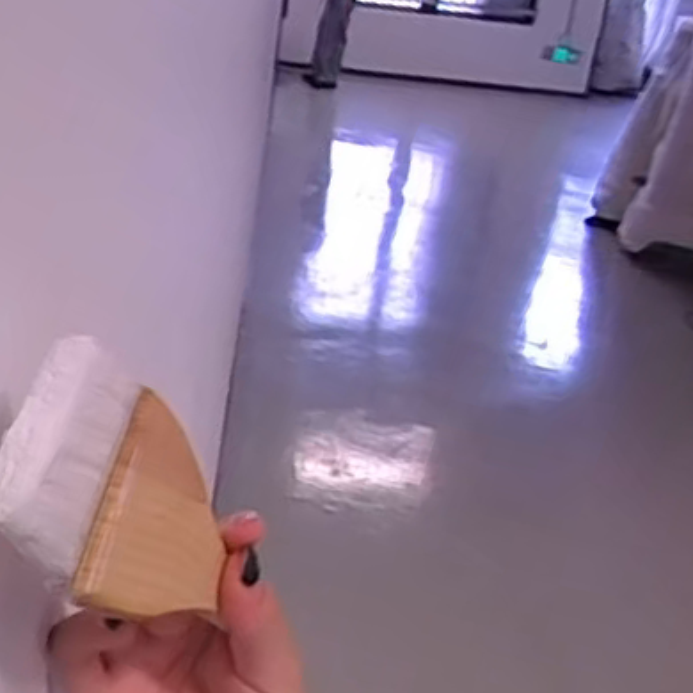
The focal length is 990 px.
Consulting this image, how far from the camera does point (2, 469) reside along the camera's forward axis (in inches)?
6.97

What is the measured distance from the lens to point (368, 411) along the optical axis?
9.522ft

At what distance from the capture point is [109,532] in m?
0.21

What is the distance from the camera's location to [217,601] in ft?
0.94

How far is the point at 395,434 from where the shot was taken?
9.372ft

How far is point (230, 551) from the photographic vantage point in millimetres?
288

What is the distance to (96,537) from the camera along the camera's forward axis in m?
0.21
